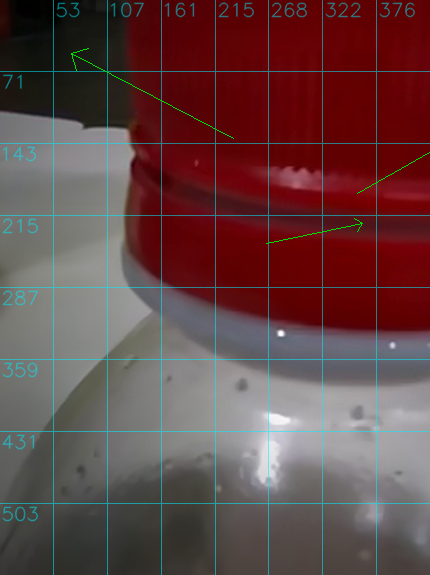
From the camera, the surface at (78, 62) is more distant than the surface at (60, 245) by 400.6 cm.
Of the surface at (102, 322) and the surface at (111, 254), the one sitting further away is the surface at (111, 254).
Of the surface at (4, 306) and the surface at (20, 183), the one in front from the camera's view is the surface at (4, 306).
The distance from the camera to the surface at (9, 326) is 44.5 cm.
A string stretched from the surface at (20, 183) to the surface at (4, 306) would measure 26.8 cm.
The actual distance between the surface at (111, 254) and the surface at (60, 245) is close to 4.3 cm.
